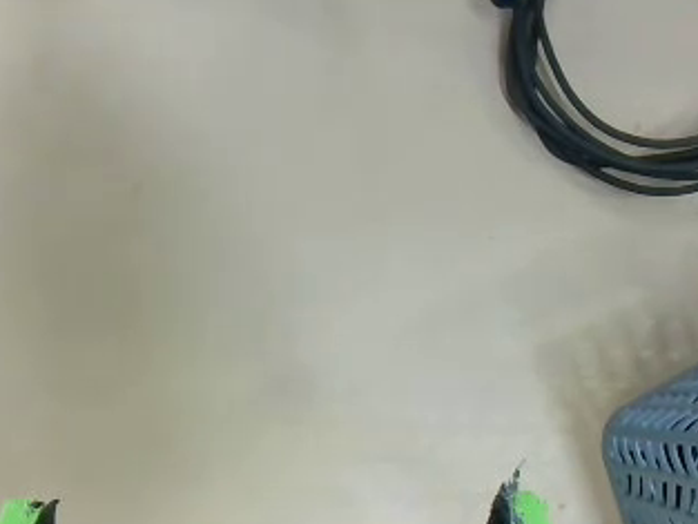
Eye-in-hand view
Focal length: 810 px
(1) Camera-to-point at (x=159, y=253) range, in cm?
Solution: 34.7 centimetres
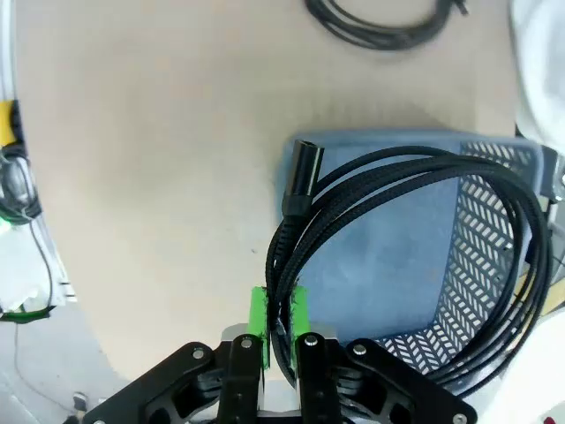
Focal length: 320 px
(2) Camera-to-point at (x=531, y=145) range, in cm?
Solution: 19.5 centimetres
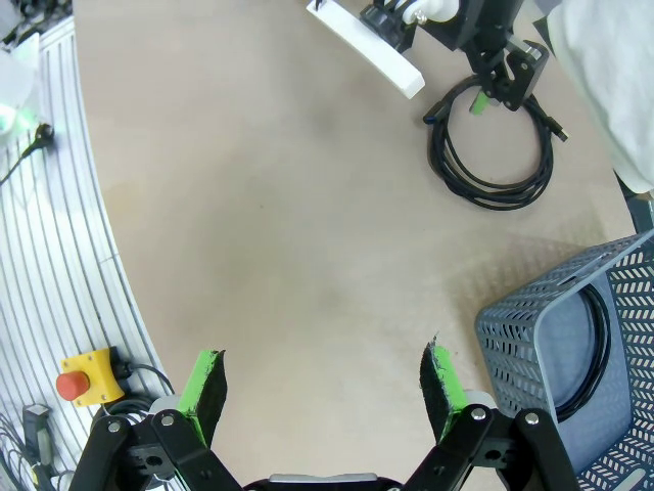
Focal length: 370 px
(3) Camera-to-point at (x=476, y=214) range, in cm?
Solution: 36.6 centimetres
